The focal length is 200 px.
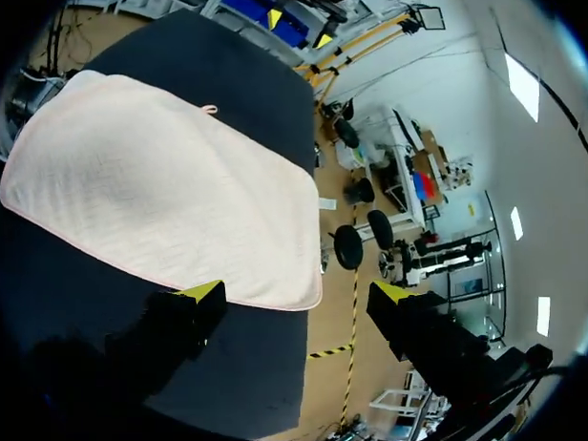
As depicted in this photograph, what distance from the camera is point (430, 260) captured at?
207.9 cm

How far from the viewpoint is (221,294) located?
0.100 m

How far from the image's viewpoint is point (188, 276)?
26.1cm

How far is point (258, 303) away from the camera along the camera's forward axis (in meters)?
0.325

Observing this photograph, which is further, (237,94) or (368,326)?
(368,326)

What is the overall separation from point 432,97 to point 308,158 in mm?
2422

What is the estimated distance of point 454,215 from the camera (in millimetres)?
3334

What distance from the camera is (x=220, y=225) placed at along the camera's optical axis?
322mm

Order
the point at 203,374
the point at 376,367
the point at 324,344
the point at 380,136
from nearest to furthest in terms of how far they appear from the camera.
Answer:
the point at 203,374 < the point at 324,344 < the point at 376,367 < the point at 380,136

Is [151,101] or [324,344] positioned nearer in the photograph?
[151,101]

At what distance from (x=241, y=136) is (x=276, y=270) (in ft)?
0.957

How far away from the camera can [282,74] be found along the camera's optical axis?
0.585 m

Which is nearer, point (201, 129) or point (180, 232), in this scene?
point (180, 232)

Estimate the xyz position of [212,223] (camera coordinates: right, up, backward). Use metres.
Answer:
(-0.135, -0.006, -0.313)

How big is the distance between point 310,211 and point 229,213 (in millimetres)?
208

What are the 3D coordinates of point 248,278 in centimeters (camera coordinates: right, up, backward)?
(-7.8, -9.9, -32.9)

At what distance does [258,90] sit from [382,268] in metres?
2.273

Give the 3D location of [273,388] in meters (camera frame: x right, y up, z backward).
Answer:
(-0.043, -0.330, -0.289)

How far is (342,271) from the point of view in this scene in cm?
167.4

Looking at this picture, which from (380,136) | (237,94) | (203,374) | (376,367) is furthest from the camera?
(380,136)

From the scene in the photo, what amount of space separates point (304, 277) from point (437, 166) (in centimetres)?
269.7

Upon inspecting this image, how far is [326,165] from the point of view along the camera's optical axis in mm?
1930

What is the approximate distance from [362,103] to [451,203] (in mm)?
3089
